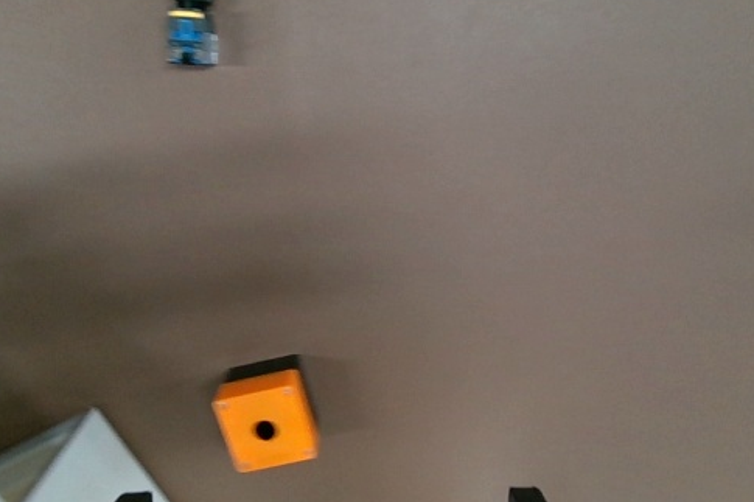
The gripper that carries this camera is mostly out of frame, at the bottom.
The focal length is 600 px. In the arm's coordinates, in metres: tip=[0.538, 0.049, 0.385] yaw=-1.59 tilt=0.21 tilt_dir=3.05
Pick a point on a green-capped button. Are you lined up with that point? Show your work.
Green-capped button: at (190, 10)
Spot straight below the gripper: (362, 206)
Error right in the picture ≈ -0.127 m
Error up in the picture ≈ 0.160 m
Picture right, in the arm's axes = (cos(yaw), sin(yaw)) = (cos(-1.59), sin(-1.59)) = (-0.019, -1.000)
Picture up, in the arm's axes = (-sin(yaw), cos(yaw)) = (1.000, -0.019)
Move = error right * picture right + error up * picture up = -0.127 * (-0.019, -1.000) + 0.160 * (1.000, -0.019) = (0.162, 0.124) m
Goal = tip + move = (0.538, 0.049) + (0.162, 0.124) = (0.700, 0.173) m
Length of the move = sqrt(0.162^2 + 0.124^2) = 0.204 m
Lined up (within 0.02 m)? 0.204 >= 0.02, so no
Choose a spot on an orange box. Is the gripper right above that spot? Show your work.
Orange box: at (265, 429)
Spot straight below the gripper: (362, 206)
Error right in the picture ≈ -0.090 m
Error up in the picture ≈ -0.197 m
Picture right, in the arm's axes = (cos(yaw), sin(yaw)) = (cos(-1.59), sin(-1.59)) = (-0.019, -1.000)
Picture up, in the arm's axes = (-sin(yaw), cos(yaw)) = (1.000, -0.019)
Move = error right * picture right + error up * picture up = -0.090 * (-0.019, -1.000) + (-0.197) * (1.000, -0.019) = (-0.195, 0.094) m
Goal = tip + move = (0.538, 0.049) + (-0.195, 0.094) = (0.343, 0.143) m
Length of the move = sqrt((-0.195)^2 + 0.094^2) = 0.216 m
Lined up (within 0.02 m)? 0.216 >= 0.02, so no
